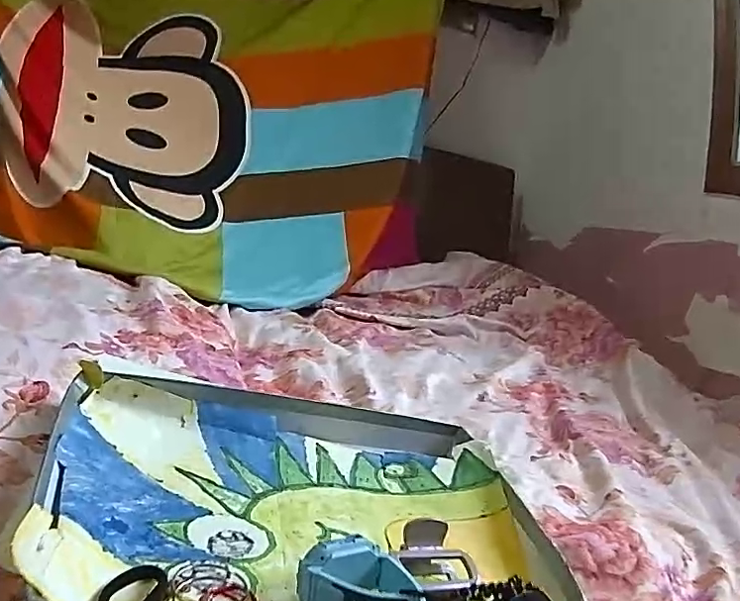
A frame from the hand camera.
**Question:** How far is point (x=157, y=88) away from point (x=379, y=173) in meters? Digits only.
**Answer:** 0.63

**Question:** How far is point (x=1, y=316) away from point (x=401, y=258) in meters? Digits only.
**Answer:** 1.22

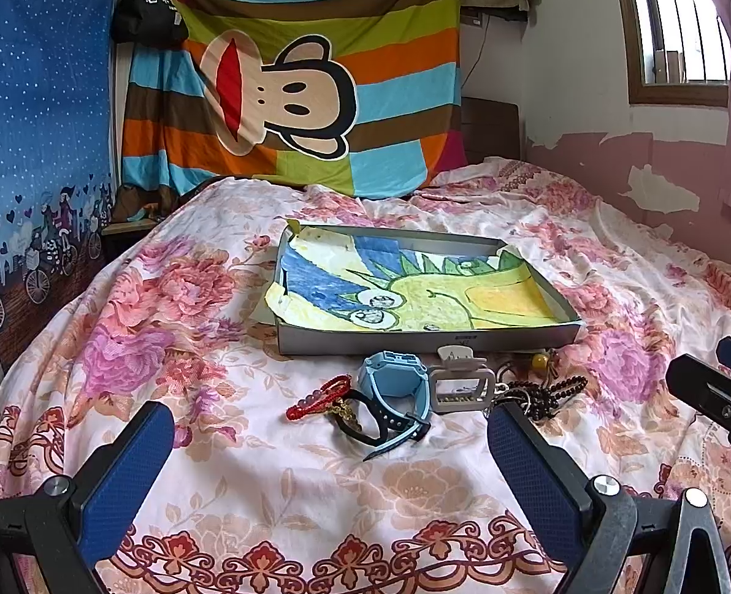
**Question:** How far is point (x=138, y=452) away from point (x=102, y=225) in meters? Digits only.
**Answer:** 1.33

**Question:** How far is point (x=512, y=213) away from point (x=490, y=64) in meters? Digits only.
**Answer:** 1.25

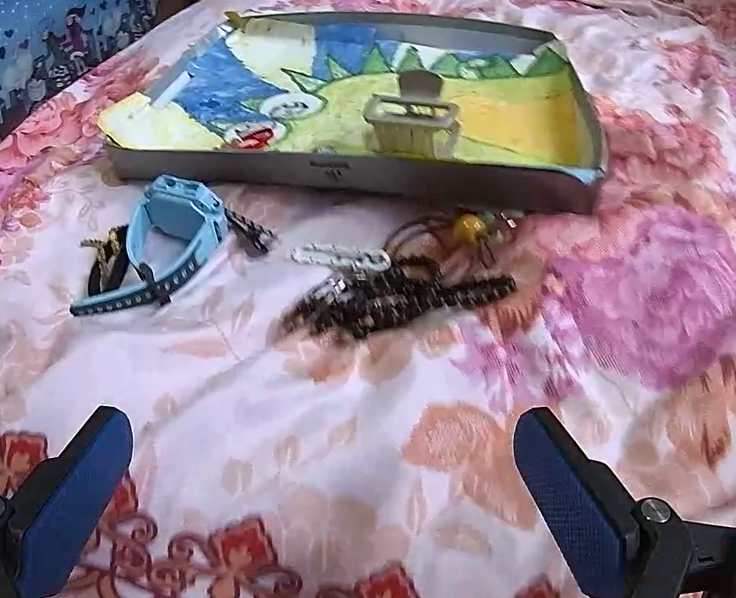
**Question:** How far is point (x=161, y=2) away from point (x=230, y=491) in meters? Digits only.
**Answer:** 1.56

**Question:** How far is point (x=566, y=550) away from point (x=60, y=374) in meters? Digits only.
**Answer:** 0.18

